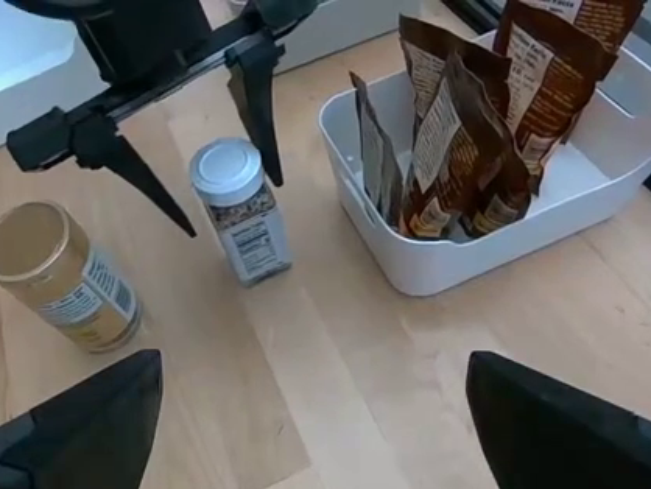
Prompt: How should I move — left/right, up/down — so the gripper aims at the packet tray near column 639, row 148? Use centimeters.
Response: Right by 23.4 cm, up by 2.3 cm

Prompt: How far laterally do the gripper fingers have to travel to be aligned with the white-topped jar near column 239, row 209? Use centimeters.
Response: Left by 2.8 cm

Prompt: How far forward until the jaws are level with the white-topped jar near column 239, row 209? Use centimeters.
Response: 20.3 cm

